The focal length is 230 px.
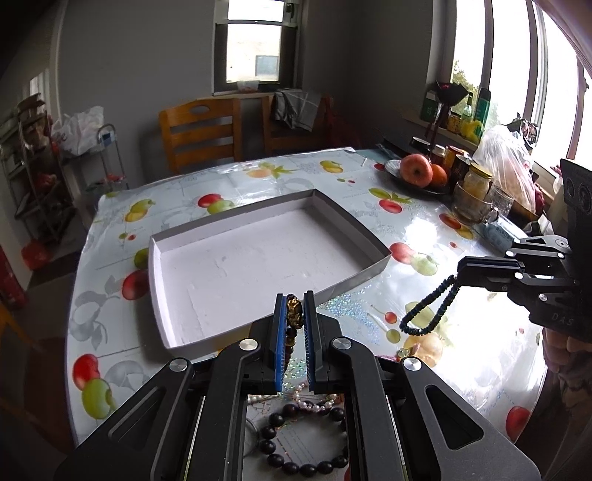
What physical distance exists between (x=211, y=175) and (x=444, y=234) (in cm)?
54.3

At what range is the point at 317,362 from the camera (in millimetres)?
73

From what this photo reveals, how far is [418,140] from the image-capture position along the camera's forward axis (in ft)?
2.296

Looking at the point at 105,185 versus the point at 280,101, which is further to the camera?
the point at 280,101

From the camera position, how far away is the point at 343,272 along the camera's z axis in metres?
0.304

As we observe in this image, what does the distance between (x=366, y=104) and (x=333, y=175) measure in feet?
3.280

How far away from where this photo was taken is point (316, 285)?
287 millimetres

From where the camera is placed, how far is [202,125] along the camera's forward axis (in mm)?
1019

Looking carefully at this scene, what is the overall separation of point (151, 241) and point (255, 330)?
27.3 cm

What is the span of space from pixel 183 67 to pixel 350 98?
3.475 feet

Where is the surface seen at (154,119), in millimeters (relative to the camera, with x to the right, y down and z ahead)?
(-752, -663, 898)

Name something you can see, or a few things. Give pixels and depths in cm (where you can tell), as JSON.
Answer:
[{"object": "large black bead bracelet", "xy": [303, 444]}, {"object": "dark blue bead bracelet", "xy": [431, 309]}, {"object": "glass mug", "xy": [471, 203]}, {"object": "shallow grey box", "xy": [370, 272], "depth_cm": 28.0}]

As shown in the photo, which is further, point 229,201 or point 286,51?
point 286,51

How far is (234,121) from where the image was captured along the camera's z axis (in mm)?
1015

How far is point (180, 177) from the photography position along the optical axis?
0.506 m

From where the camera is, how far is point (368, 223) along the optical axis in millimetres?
403

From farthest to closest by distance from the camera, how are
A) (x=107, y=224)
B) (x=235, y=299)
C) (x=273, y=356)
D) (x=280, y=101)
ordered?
(x=280, y=101), (x=107, y=224), (x=235, y=299), (x=273, y=356)

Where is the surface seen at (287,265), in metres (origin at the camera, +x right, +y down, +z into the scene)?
(-0.012, 0.028, 0.310)
